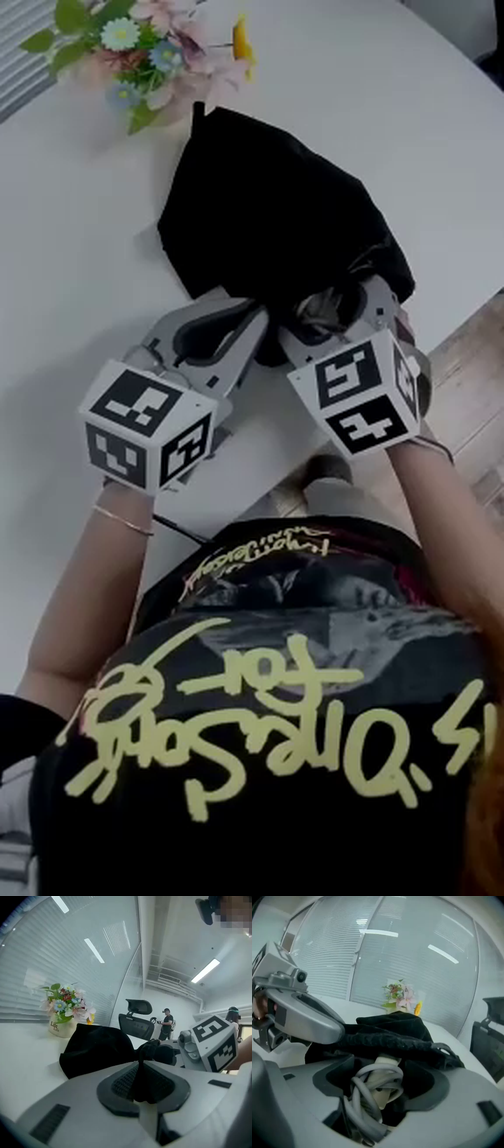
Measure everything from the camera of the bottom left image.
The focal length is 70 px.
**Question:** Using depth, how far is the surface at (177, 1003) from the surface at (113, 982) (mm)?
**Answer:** 3211mm.

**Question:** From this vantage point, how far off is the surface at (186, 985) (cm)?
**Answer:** 235.3cm.

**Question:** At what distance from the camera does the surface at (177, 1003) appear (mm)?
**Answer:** 2800mm.

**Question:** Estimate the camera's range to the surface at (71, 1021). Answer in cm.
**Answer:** 25.3cm.

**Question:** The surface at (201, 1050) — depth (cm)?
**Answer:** 6.2cm.

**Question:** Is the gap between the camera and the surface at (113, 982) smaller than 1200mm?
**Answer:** Yes.

